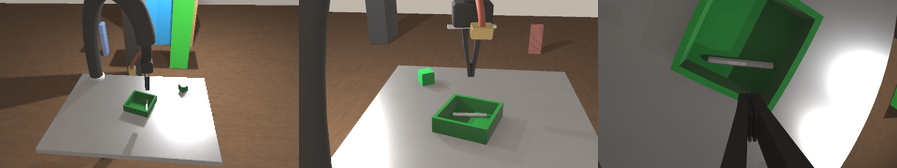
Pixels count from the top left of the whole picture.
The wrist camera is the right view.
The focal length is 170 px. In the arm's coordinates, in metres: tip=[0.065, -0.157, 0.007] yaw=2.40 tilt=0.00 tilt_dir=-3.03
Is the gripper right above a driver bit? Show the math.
Driver bit: at (740, 62)
Spot straight below the gripper: (740, 65)
Error right in the picture ≈ 0.000 m
Error up in the picture ≈ 0.005 m
Picture right, in the arm's axes = (cos(yaw), sin(yaw)) = (cos(2.40), sin(2.40)) = (-0.737, 0.675)
Picture up, in the arm's axes = (-sin(yaw), cos(yaw)) = (-0.675, -0.737)
Move = error right × picture right + error up × picture up = 0.000 × (-0.737, 0.675) + 0.005 × (-0.675, -0.737) = (-0.003, -0.004) m
New position = tip + move = (0.065, -0.157) + (-0.003, -0.004) = (0.062, -0.161) m
Length of the move = √((-0.003)² + (-0.004)²) = 0.005 m
Lined up (within 0.02 m)? 0.005 < 0.02, so yes
